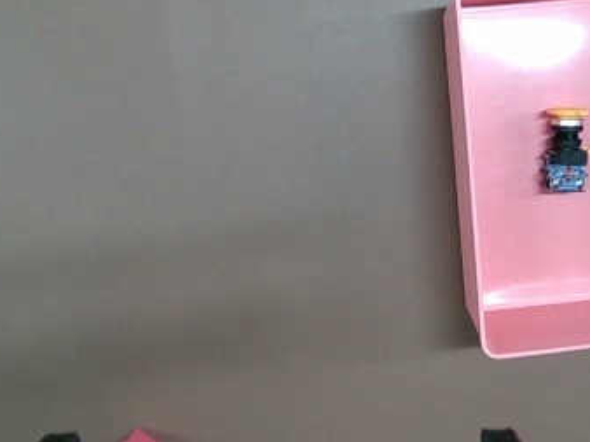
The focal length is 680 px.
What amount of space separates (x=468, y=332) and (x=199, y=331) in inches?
10.60

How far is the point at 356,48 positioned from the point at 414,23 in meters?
0.059

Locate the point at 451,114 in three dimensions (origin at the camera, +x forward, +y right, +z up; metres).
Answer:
(0.638, 0.150, 0.102)

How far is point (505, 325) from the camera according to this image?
632 mm

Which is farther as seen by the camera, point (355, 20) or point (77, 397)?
point (77, 397)

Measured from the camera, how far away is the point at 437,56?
63.1cm

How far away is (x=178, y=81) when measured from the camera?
643 mm

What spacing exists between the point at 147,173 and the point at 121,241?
0.238ft

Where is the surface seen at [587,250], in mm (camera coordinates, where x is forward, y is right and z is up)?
(657, 290, -29)

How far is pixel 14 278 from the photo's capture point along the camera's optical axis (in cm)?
68.1

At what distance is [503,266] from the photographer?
66.3 centimetres

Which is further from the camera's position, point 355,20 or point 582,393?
point 582,393

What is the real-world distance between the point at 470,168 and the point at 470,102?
0.359 ft

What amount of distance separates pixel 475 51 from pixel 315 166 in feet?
0.618

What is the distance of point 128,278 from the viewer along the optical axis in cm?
67.7

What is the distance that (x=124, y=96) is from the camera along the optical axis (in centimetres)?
64.7

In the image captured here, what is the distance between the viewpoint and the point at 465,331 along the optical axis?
67.6 centimetres

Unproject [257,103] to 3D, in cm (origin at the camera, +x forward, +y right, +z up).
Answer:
(64.4, -3.5, 11.2)

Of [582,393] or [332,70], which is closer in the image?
[332,70]

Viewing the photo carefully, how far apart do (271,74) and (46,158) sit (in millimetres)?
232

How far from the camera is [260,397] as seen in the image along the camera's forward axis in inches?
27.34
